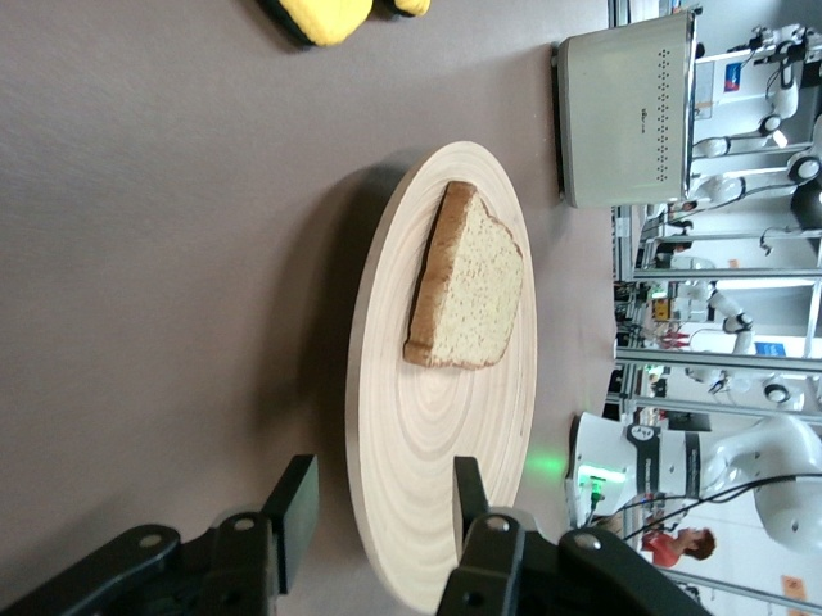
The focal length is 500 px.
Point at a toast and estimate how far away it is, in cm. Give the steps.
Pixel: (470, 289)
Edge pixels: (451, 366), (487, 208)
Size in pixels = √((487 − 451)² + (366 − 208)²) = 162 px
Physical size ≈ 10.8 cm
Depth = focal length × physical size / size in pixels = 500 × 10.8 / 162 = 33.3 cm
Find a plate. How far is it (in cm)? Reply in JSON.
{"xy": [438, 449], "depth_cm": 35.6}
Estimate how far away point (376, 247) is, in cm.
22.6
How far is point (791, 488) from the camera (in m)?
0.74
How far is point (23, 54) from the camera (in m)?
0.14
